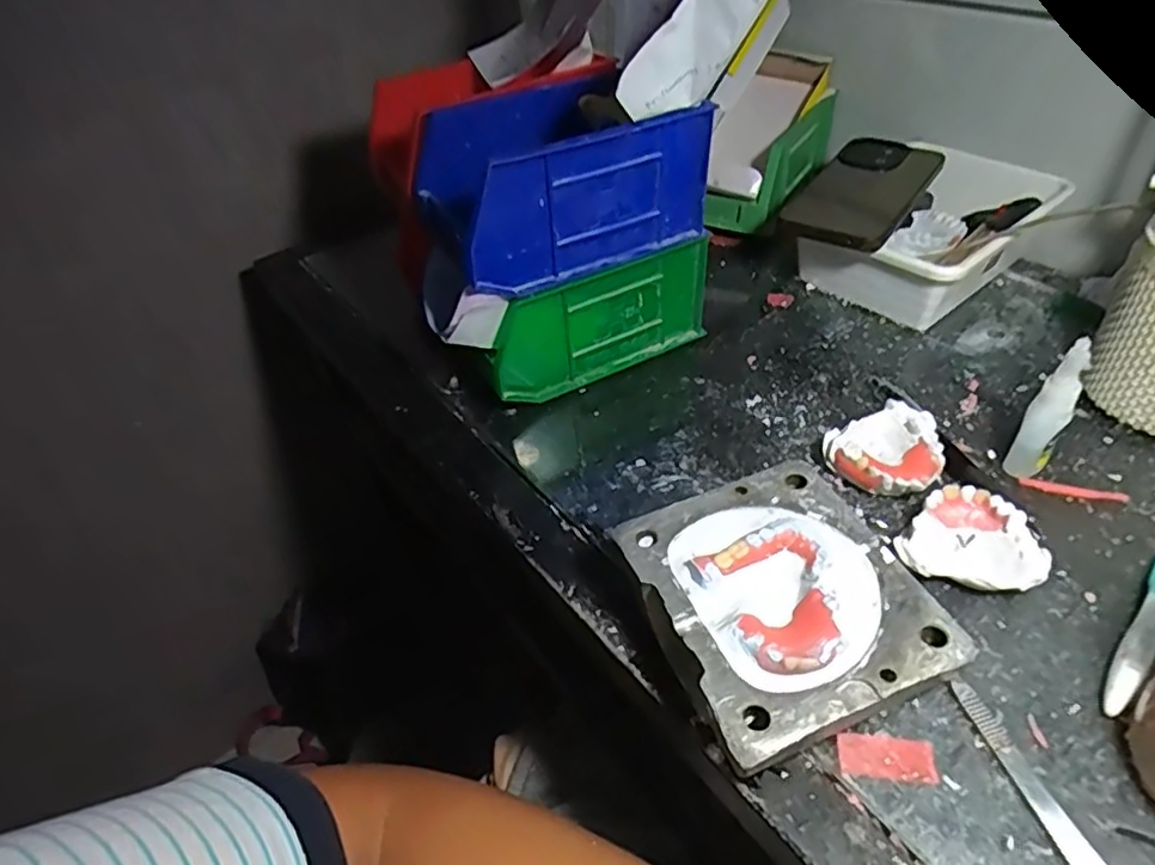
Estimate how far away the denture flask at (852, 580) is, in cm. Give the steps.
Edges: (736, 482), (857, 722)
Real size: about 13.0 cm
Size in pixels = sqrt((857 - 736)^2 + (722 - 482)^2) = 269 px
Focal length: about 690 px
Depth = focal length * real size / size in pixels = 690 * 13.0 / 269 = 33.3 cm
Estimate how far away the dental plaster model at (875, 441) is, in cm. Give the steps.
Edges: (821, 447), (944, 447)
Real size: about 7.4 cm
Size in pixels = 944 - 821 = 123 px
Depth = focal length * real size / size in pixels = 690 * 7.4 / 123 = 41.5 cm
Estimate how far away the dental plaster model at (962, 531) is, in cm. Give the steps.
Edges: (893, 537), (1049, 576)
Real size: about 8.3 cm
Size in pixels = sqrt((1049 - 893)^2 + (576 - 537)^2) = 161 px
Depth = focal length * real size / size in pixels = 690 * 8.3 / 161 = 35.6 cm
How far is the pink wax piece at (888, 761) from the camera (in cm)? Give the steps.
Edges: (836, 752), (935, 762)
Real size: about 4.3 cm
Size in pixels = sqrt((935 - 836)^2 + (762 - 752)^2) = 100 px
Depth = focal length * real size / size in pixels = 690 * 4.3 / 100 = 29.7 cm
